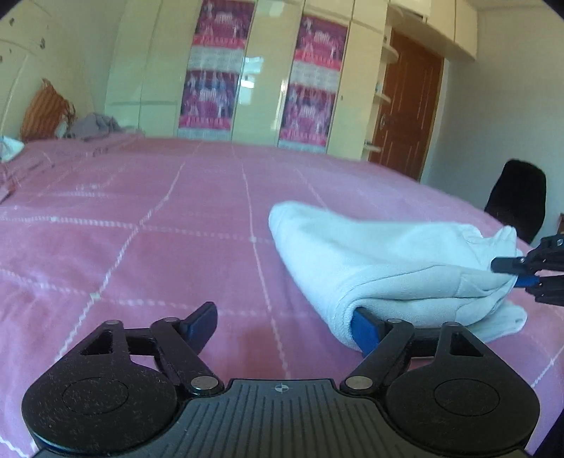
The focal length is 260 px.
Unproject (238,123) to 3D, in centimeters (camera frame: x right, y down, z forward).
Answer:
(-33.2, -90.3, 179.2)

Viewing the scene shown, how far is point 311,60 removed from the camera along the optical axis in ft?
5.418

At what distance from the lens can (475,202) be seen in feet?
7.058

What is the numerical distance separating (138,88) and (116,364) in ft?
6.848

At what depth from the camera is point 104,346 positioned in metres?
0.076

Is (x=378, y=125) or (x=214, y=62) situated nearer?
(x=214, y=62)

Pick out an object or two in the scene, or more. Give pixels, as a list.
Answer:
- white pants (380, 260)

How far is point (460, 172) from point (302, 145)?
1814 millimetres

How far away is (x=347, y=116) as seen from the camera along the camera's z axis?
194.3 cm

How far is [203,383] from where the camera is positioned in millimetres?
61

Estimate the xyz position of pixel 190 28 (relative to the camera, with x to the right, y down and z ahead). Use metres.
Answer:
(-0.668, -1.556, 1.325)

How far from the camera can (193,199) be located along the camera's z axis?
1.443ft

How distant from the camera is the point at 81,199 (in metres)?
0.365

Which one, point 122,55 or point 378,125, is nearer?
point 122,55

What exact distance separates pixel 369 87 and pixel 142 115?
1.815 m

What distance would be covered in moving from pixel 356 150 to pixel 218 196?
1.922 meters

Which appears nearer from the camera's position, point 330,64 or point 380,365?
point 380,365

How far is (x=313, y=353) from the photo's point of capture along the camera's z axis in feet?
0.622
